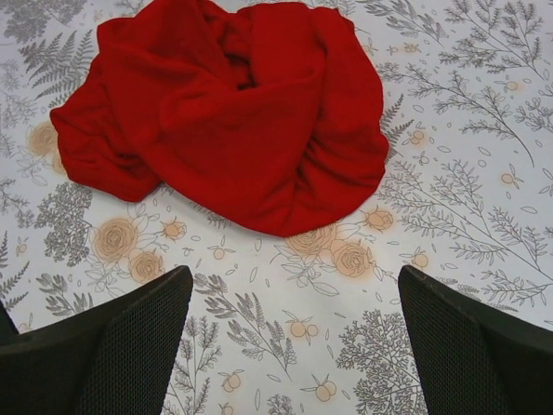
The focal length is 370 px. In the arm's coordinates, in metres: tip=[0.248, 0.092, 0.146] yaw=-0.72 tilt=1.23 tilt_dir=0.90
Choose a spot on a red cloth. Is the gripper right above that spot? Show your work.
Red cloth: at (248, 109)
Going straight down, the gripper lands at: (319, 314)
Offset right in the image: about -0.041 m
Offset up in the image: about 0.128 m
Image right, in the arm's axes = (cos(yaw), sin(yaw)) = (cos(-0.72), sin(-0.72)) = (0.752, -0.659)
Image up, in the arm's axes = (-sin(yaw), cos(yaw)) = (0.659, 0.752)
Move = offset right * image right + offset up * image up = -0.041 * (0.752, -0.659) + 0.128 * (0.659, 0.752) = (0.054, 0.123) m
Goal = tip + move = (0.248, 0.092) + (0.054, 0.123) = (0.302, 0.215) m
Distance to move = sqrt(0.054^2 + 0.123^2) = 0.134 m
Lined up (within 0.02 m)? 0.134 >= 0.02, so no
